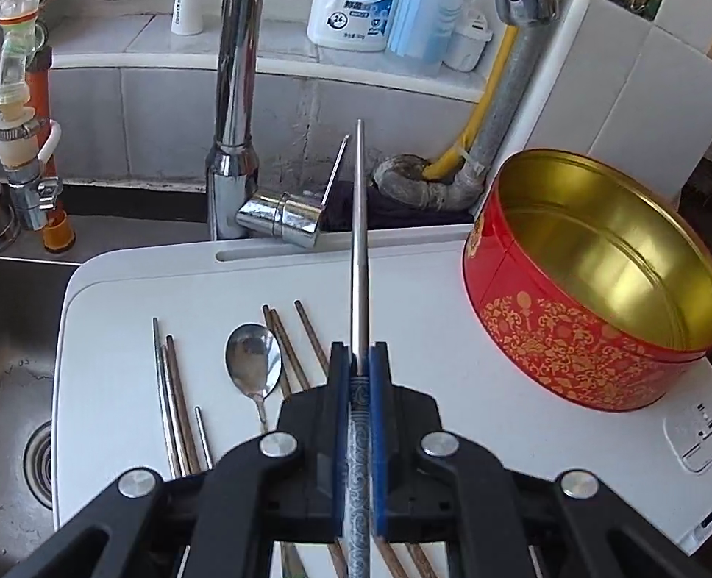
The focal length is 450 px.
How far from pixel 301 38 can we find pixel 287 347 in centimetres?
33.6

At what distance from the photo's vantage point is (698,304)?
37.8 centimetres

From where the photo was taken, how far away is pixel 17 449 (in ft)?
1.233

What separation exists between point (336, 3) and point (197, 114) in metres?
0.183

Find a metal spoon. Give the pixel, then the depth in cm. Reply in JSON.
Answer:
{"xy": [253, 354], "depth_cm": 29.1}

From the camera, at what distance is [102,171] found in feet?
1.457

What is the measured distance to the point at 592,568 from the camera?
0.047 meters

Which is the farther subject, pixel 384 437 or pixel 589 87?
pixel 589 87

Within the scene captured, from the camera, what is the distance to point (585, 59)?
34.6 centimetres

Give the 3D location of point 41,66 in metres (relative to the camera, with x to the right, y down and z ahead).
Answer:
(-0.244, -0.164, 0.252)

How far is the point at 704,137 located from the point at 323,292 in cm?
51.2

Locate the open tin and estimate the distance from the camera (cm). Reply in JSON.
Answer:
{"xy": [598, 280], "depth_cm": 45.6}

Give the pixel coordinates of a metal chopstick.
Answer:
[360,234]

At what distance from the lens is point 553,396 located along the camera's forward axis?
0.328 m

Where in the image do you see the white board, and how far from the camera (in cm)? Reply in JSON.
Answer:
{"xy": [436, 293], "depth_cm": 38.1}

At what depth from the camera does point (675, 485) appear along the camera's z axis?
11.10 inches

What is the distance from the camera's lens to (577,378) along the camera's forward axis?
0.309 m

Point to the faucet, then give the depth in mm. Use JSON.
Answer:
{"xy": [246, 6], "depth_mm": 241}

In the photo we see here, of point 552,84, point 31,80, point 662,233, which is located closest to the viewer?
point 31,80

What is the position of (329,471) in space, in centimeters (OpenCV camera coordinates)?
(-0.5, 3.2, 7.4)

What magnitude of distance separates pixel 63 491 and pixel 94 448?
0.036m

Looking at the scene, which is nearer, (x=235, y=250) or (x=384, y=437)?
(x=384, y=437)
